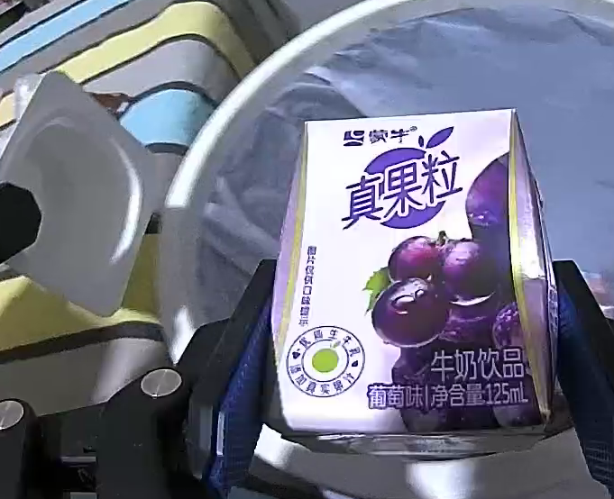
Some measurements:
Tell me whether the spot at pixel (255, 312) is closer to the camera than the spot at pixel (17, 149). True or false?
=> true
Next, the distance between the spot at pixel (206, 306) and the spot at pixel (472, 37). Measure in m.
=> 0.189
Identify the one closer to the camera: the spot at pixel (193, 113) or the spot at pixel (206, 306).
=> spot at pixel (206, 306)
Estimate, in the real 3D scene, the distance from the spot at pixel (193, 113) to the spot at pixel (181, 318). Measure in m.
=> 0.141
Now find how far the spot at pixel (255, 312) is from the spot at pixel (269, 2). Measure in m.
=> 0.442
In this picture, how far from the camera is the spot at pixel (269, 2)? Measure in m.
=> 0.477
